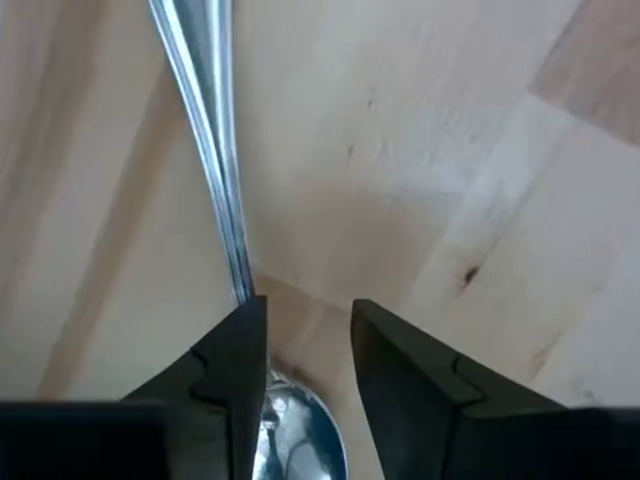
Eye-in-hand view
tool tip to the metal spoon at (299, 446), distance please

I'd put it at 0.047 m.

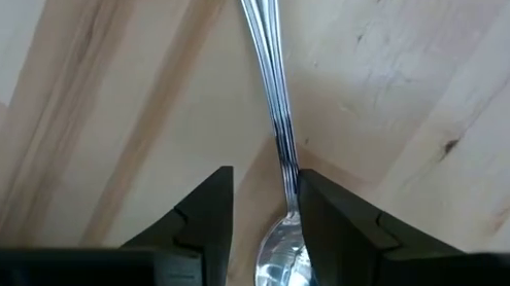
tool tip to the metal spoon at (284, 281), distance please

I'd put it at 0.045 m.

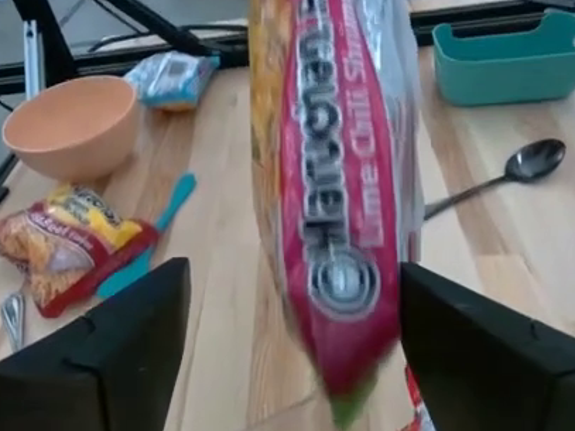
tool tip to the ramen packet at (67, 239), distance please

I'd put it at 0.327 m.

